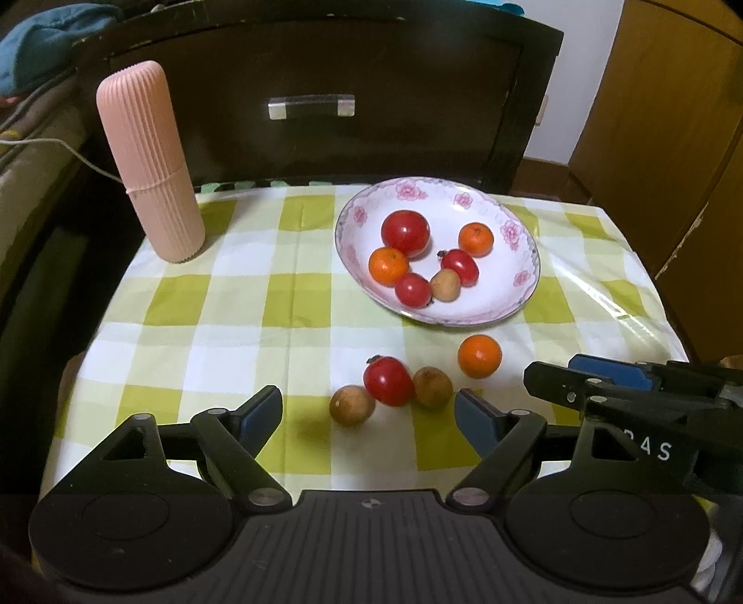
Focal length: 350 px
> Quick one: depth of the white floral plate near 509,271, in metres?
The white floral plate near 509,271 sits about 0.301 m away.
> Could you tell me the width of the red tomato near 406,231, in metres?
Looks like 0.042 m.
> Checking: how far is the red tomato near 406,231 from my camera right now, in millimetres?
Depth: 285 mm.
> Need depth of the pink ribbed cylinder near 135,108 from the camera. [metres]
Its depth is about 0.173 m.
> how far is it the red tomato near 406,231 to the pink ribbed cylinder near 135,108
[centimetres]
Looks like 24.1 cm.
